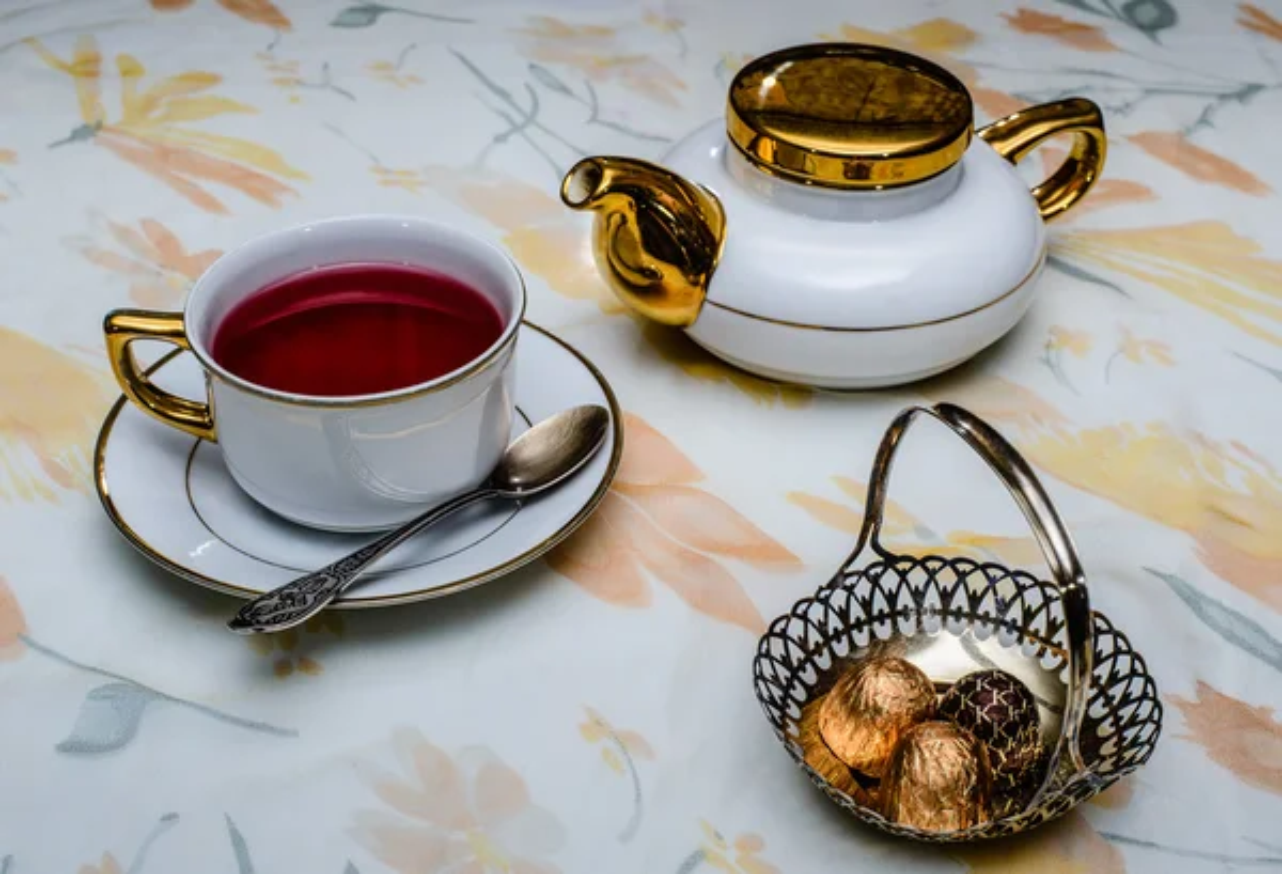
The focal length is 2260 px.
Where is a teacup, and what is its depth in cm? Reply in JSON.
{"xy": [340, 430], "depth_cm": 61.8}
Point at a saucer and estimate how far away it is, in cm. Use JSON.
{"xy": [278, 550], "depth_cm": 64.1}
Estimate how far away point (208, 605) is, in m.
0.65
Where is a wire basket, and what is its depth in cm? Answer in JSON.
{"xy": [971, 640], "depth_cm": 62.9}
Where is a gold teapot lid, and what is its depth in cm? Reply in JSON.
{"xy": [849, 116], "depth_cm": 70.9}
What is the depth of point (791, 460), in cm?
71.4
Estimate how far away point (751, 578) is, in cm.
66.7
